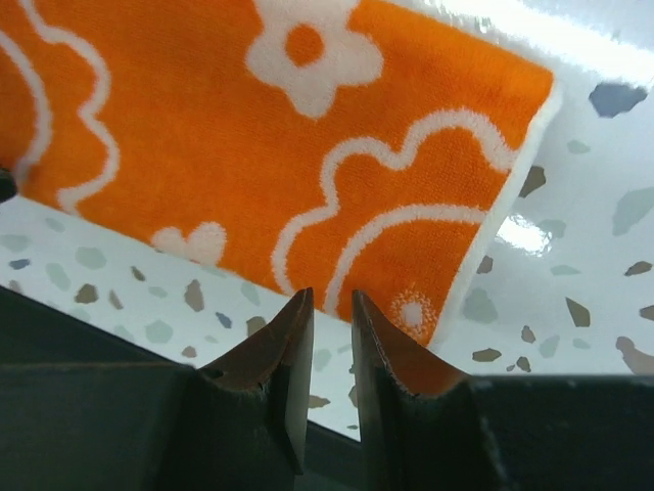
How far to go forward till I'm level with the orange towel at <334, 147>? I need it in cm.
5.0
